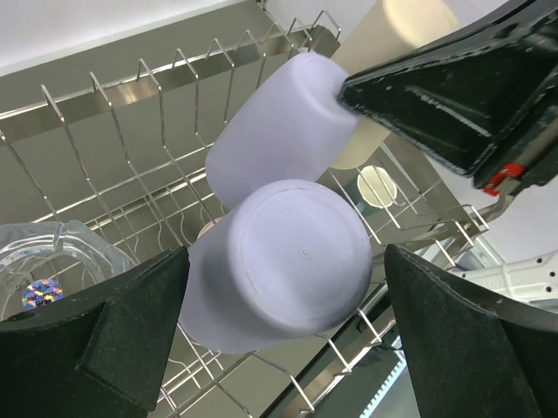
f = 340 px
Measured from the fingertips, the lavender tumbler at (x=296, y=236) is 0.8 inches away.
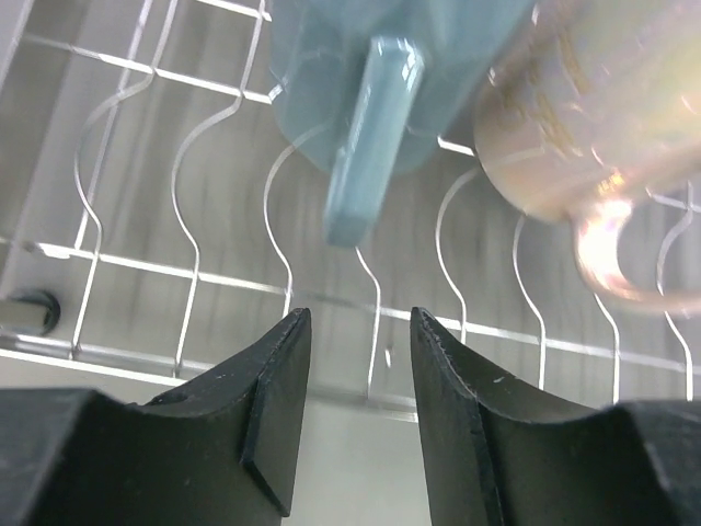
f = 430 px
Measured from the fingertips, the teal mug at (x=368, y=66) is 3.2 inches away.
